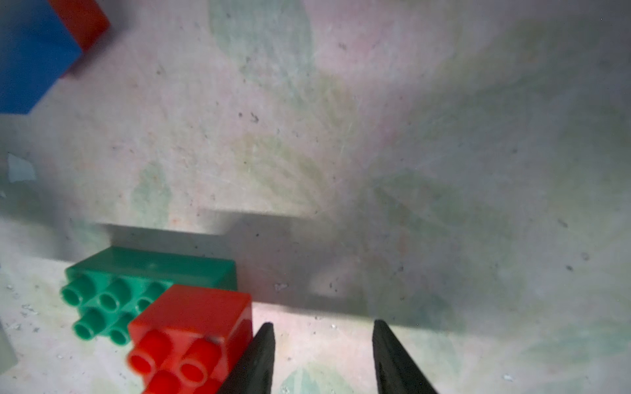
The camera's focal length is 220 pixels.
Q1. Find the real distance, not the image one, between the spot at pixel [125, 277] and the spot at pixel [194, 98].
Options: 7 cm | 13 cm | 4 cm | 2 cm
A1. 7 cm

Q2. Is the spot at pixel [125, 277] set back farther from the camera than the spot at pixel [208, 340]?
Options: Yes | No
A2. Yes

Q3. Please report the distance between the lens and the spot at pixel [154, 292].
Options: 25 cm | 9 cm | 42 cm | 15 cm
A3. 9 cm

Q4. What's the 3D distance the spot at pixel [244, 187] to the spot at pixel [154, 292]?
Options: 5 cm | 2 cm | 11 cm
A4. 5 cm

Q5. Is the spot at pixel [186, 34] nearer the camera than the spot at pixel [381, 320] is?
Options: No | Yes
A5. Yes

